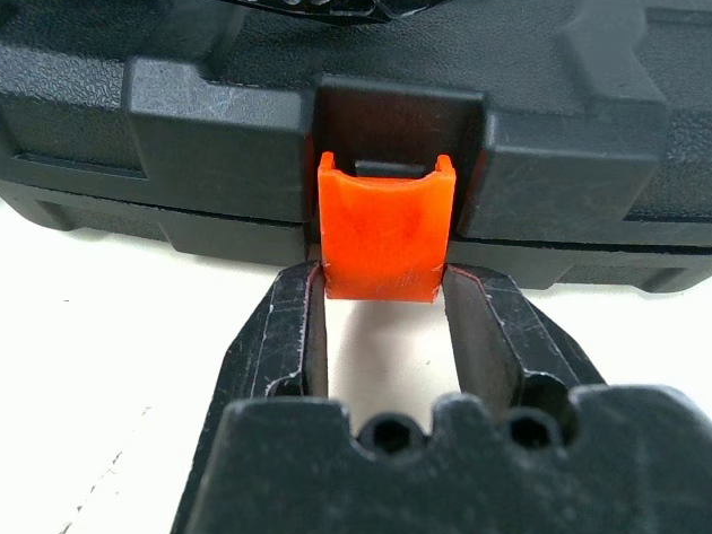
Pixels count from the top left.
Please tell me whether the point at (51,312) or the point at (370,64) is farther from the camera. The point at (51,312)
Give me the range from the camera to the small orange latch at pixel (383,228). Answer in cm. 9.9 cm
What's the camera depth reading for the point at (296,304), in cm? 8.1 cm
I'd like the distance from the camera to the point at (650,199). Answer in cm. 10.4 cm
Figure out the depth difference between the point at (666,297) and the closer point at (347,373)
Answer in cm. 2.2 cm
